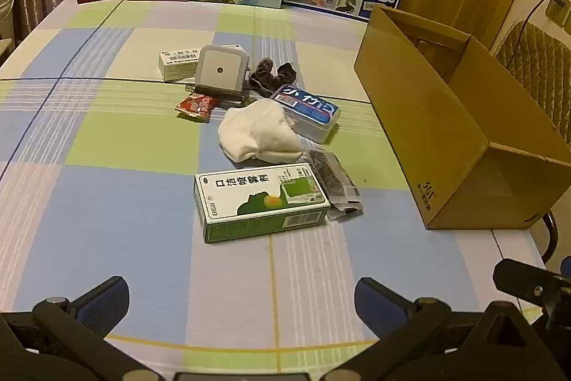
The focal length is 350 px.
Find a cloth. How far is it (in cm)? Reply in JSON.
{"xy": [257, 131], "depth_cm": 35.0}
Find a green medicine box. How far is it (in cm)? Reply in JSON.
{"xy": [250, 202], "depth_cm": 30.3}
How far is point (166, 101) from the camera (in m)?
0.429
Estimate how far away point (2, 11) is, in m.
1.099
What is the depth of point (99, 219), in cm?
30.5
